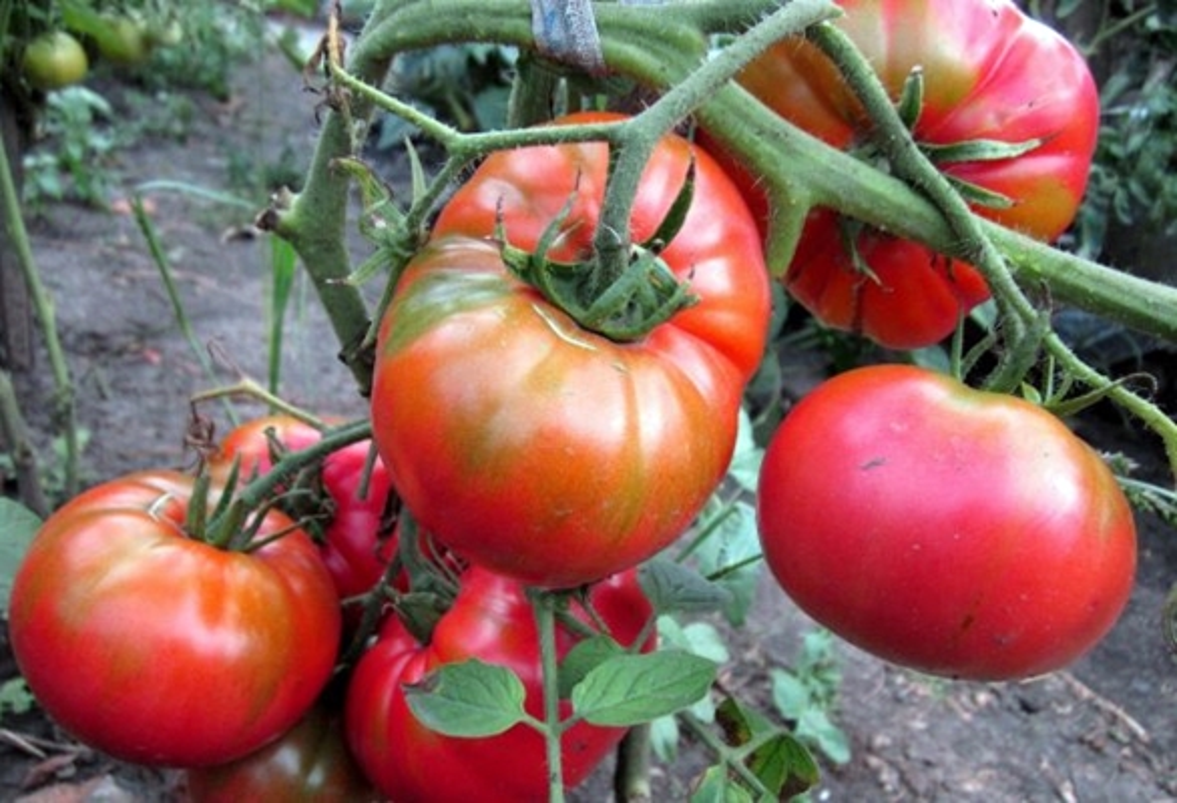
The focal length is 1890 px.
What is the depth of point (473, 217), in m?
0.436
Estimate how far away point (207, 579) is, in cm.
52.2
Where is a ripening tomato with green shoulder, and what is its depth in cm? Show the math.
Pixel: (565, 388)
Endpoints: (477, 561), (673, 139)
Size in pixels = √((673 - 477)² + (561 - 139)²) = 465 px
Real size ≈ 10.0 cm
Depth = focal length × real size / size in pixels = 1890 × 10.0 / 465 = 40.6 cm
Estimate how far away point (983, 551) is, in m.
0.423
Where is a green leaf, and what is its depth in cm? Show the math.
Pixel: (641, 687)
Endpoints: (573, 705), (716, 669)
Size in pixels = √((716 - 573)² + (705 - 669)²) = 147 px
Real size ≈ 3.6 cm
Depth = focal length × real size / size in pixels = 1890 × 3.6 / 147 = 46.3 cm
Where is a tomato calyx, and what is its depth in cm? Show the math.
Pixel: (603, 284)
Endpoints: (505, 263), (689, 286)
Size in pixels = √((689 - 505)² + (286 - 263)²) = 185 px
Real size ≈ 4.1 cm
Depth = focal length × real size / size in pixels = 1890 × 4.1 / 185 = 41.9 cm
